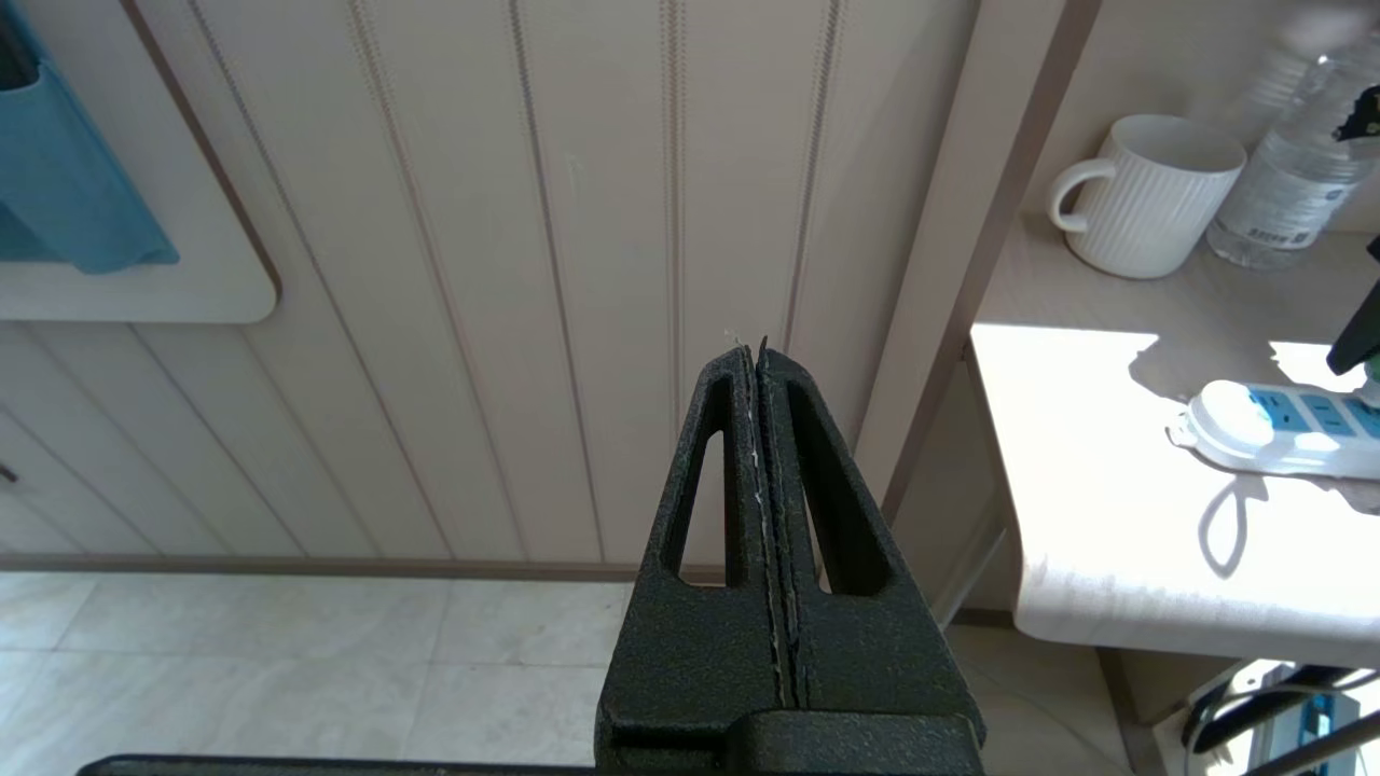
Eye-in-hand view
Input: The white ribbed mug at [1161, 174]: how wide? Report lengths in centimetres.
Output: It measures about 9.4 cm.
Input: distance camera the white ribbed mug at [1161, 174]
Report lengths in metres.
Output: Somewhere near 0.482 m.
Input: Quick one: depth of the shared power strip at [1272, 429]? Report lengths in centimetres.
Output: It's 40.4 cm away.
